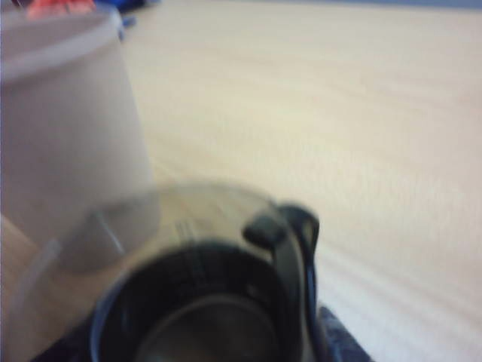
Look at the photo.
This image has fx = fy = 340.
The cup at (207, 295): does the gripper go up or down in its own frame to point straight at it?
Down
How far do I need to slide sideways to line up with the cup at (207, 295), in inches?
Left 0.3in
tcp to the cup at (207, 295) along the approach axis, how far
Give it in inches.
1.3in
